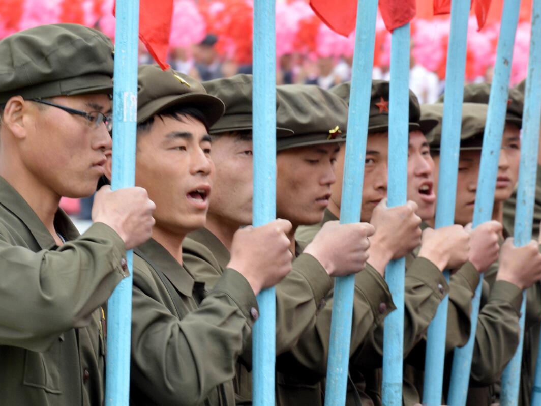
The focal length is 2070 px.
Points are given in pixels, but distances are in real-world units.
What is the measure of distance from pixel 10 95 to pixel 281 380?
1.85m

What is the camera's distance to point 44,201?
4.77 meters

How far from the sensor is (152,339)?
15.2 feet

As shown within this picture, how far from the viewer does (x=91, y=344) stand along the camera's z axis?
471 centimetres

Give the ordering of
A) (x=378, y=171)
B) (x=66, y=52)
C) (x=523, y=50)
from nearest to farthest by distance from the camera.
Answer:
(x=66, y=52)
(x=378, y=171)
(x=523, y=50)

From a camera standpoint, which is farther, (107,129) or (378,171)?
(378,171)

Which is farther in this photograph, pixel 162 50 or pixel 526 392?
pixel 526 392

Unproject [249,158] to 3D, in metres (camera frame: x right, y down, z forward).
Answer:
(-0.06, -0.14, 6.33)

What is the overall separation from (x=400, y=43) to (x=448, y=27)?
2464 centimetres

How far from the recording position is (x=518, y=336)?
7187mm

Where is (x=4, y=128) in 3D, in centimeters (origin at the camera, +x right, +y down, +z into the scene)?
(-61, -17, 476)

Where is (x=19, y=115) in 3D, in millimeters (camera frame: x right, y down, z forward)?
(-570, -198, 4698)

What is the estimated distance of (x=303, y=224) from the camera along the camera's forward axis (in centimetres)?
674

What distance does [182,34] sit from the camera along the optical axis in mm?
30726

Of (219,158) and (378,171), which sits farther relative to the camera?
(378,171)

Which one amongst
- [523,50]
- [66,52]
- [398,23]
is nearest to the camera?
[66,52]

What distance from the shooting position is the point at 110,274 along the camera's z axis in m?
4.09

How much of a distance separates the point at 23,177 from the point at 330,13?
141 cm

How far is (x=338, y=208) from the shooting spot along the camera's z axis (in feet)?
24.6

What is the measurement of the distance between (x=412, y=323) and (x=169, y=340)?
5.79 feet

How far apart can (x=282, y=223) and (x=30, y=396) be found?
91cm

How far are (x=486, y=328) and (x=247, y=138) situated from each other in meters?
1.32

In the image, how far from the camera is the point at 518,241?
7.25m
